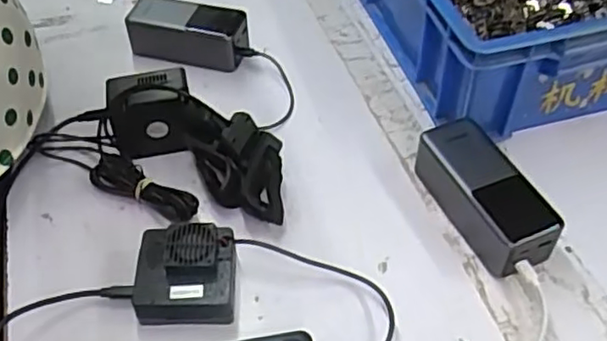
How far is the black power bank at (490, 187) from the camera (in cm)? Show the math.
Endpoints: (433, 127), (539, 264)
True size ≈ 14.5 cm
Size in pixels = sqrt((539 - 433)^2 + (264 - 127)^2) = 173 px
Focal length ≈ 650 px
Distance from the camera = focal length * true size / size in pixels = 650 * 14.5 / 173 = 54.5 cm
